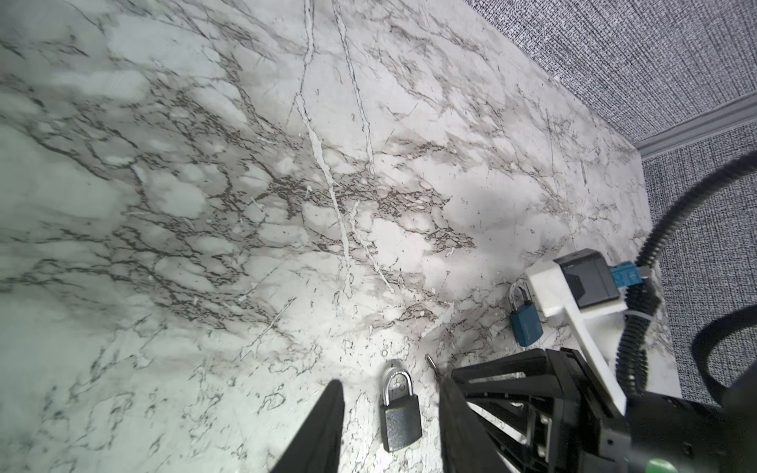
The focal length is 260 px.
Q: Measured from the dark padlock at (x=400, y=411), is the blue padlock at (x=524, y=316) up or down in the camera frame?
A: up
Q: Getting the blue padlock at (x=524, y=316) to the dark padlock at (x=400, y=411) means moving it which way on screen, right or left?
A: left
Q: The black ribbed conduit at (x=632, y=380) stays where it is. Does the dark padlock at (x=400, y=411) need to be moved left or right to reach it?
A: right
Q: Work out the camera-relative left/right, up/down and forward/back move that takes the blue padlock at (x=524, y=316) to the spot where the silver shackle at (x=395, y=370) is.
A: 142mm to the left, then 20mm down, then 79mm back
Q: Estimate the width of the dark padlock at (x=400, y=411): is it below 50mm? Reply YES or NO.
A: YES
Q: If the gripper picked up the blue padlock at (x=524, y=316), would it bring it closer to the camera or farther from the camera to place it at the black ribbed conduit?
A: closer
